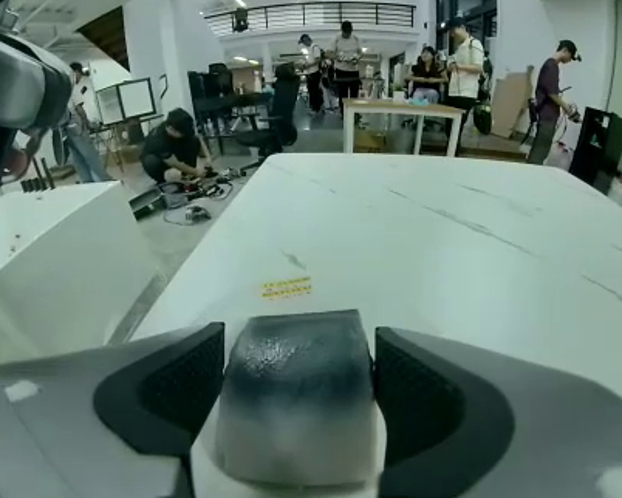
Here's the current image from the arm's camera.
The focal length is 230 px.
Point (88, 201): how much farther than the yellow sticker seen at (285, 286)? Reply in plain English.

The distance from the camera to point (88, 201) minus the distance to the yellow sticker seen at (285, 286) comes out to 0.59 m.

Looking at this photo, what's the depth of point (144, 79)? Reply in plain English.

In camera coordinates, point (144, 79) has a depth of 1.96 m.

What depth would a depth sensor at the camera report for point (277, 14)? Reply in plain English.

From where the picture was taken, point (277, 14) is about 3.63 m away.

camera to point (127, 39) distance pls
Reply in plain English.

The range from the camera to point (127, 39) is 2.16 m.

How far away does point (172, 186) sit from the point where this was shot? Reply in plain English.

The estimated depth of point (172, 186) from the camera is 2.06 m.

